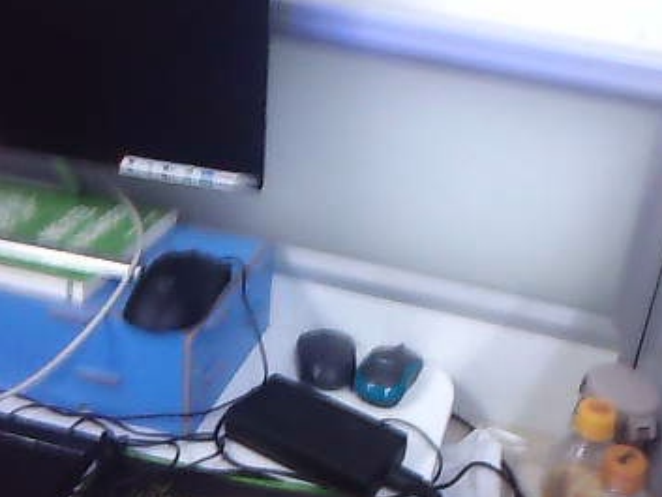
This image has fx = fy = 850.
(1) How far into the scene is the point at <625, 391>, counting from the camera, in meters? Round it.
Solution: Around 0.69 meters
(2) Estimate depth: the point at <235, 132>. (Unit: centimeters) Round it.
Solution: Around 79 centimeters
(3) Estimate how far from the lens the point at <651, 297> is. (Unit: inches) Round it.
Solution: Around 33 inches
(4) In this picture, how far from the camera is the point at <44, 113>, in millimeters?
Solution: Around 835 millimeters
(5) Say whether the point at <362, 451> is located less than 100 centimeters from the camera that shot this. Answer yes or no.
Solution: Yes
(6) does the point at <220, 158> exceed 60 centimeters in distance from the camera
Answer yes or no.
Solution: Yes
